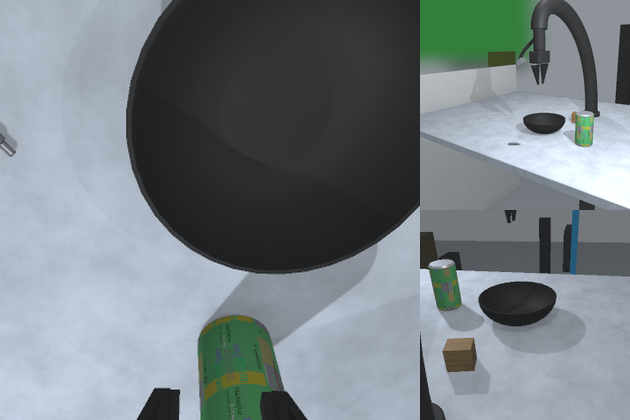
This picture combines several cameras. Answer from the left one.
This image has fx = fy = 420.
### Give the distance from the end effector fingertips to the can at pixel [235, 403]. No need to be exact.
Approximately 19 cm.

